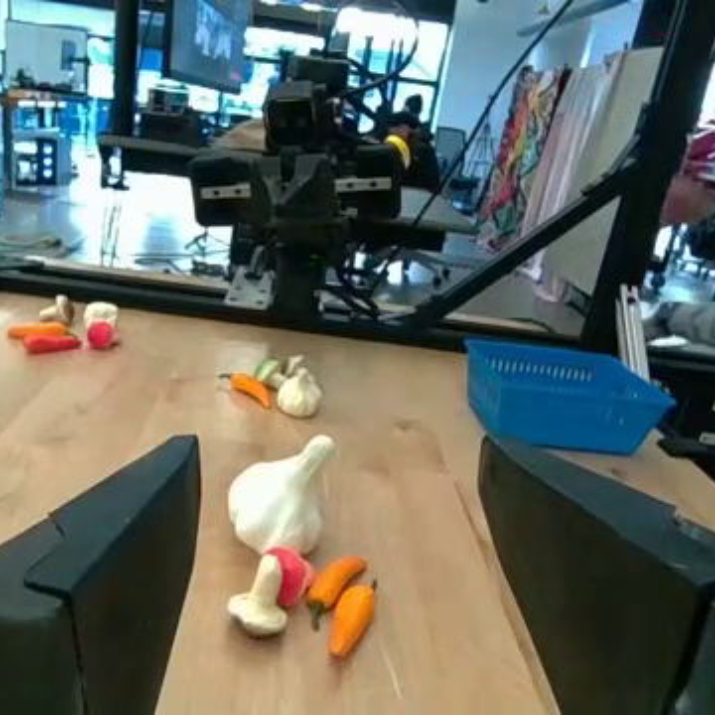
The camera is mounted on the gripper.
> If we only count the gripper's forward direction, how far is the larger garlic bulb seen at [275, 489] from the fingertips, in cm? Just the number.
21.5
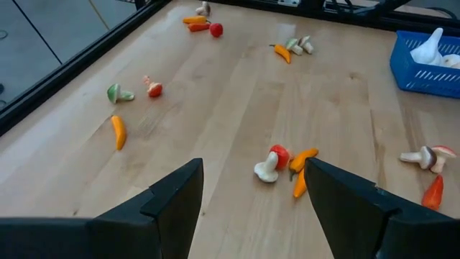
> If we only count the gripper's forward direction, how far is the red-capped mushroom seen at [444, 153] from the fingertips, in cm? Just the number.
16.4
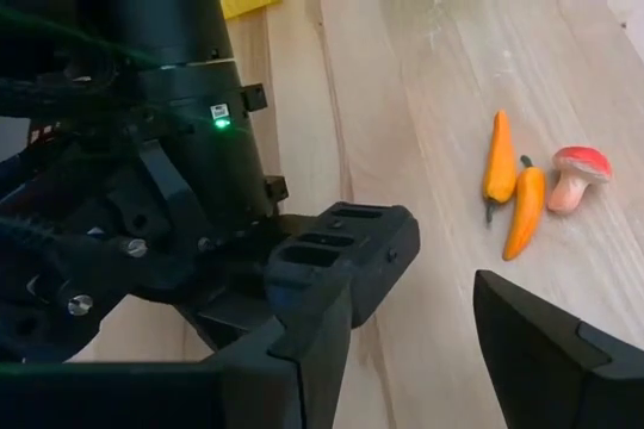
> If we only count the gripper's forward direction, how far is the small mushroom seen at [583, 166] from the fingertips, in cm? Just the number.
9.1
